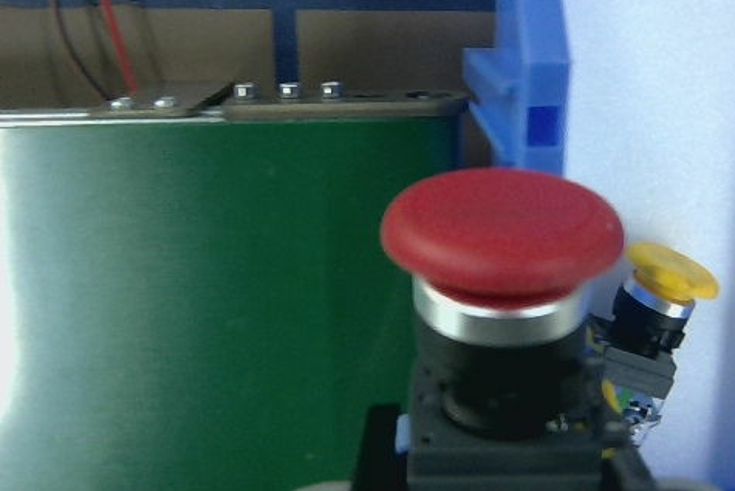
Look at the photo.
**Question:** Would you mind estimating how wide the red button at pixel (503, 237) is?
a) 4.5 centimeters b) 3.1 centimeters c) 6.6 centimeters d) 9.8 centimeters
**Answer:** a

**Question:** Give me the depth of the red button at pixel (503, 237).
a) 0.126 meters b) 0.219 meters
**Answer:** a

